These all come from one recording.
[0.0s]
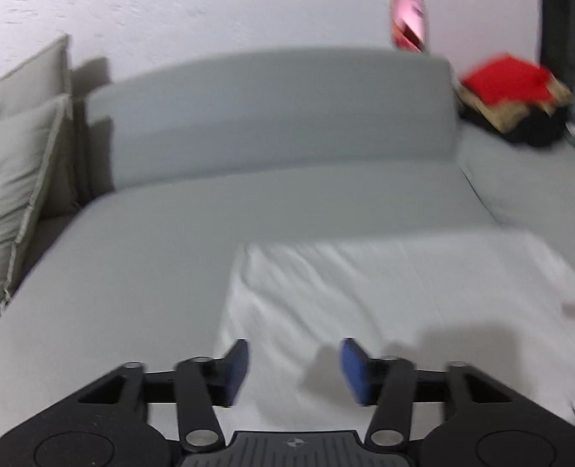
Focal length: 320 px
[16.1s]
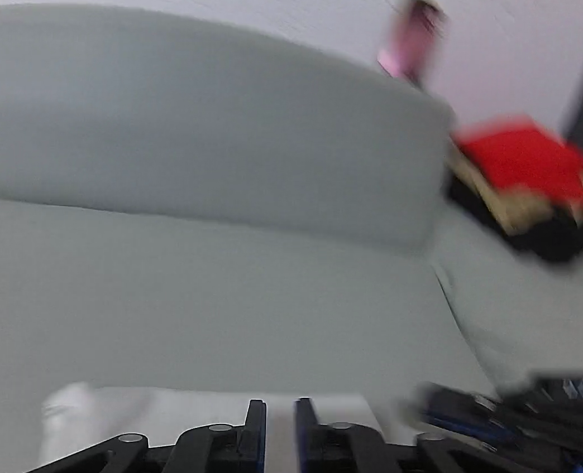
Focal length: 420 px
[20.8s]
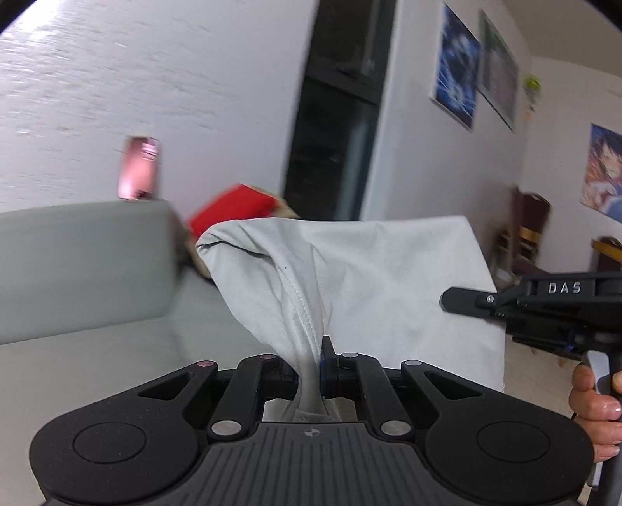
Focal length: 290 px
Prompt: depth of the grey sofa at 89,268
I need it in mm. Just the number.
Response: 475

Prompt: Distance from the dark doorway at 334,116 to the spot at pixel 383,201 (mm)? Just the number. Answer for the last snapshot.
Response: 396

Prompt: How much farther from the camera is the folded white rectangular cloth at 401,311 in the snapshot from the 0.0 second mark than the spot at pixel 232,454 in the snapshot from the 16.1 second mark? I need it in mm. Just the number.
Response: 183

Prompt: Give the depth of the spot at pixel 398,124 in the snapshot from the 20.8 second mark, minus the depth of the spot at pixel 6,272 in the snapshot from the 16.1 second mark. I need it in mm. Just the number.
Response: 759

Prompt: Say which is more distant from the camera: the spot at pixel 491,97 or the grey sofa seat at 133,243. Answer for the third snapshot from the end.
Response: spot at pixel 491,97

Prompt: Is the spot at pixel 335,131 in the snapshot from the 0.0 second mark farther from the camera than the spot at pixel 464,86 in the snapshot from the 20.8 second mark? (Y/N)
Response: N.

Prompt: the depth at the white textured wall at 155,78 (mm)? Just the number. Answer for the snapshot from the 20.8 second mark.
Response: 512

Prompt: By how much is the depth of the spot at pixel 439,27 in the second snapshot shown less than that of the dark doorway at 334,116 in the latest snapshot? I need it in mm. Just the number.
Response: 369

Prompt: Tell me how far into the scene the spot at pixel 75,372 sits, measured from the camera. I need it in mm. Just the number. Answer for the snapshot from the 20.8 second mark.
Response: 344

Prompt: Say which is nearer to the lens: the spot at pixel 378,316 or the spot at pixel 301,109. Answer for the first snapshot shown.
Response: spot at pixel 378,316

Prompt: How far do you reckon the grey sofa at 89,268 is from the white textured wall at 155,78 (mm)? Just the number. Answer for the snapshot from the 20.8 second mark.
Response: 476

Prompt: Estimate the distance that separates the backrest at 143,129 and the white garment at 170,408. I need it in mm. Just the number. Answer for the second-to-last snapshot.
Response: 342

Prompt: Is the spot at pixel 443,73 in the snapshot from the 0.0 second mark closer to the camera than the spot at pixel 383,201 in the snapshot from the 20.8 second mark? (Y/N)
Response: Y.

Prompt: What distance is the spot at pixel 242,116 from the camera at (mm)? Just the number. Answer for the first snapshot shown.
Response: 606

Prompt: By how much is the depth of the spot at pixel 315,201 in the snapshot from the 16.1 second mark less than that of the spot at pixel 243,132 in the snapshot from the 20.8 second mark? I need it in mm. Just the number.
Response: 174

